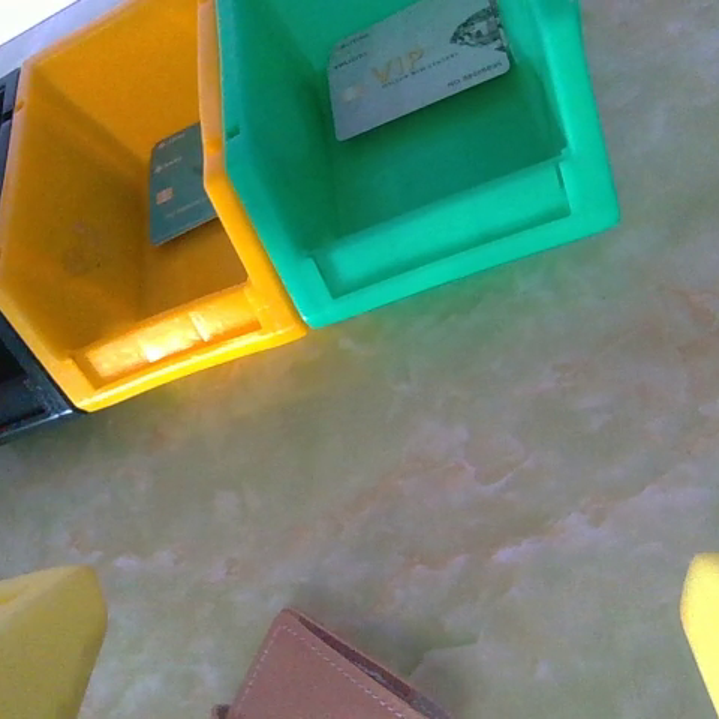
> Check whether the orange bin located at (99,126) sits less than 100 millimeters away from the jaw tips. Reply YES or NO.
NO.
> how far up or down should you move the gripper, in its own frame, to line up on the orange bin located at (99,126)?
Up by 56 millimeters.
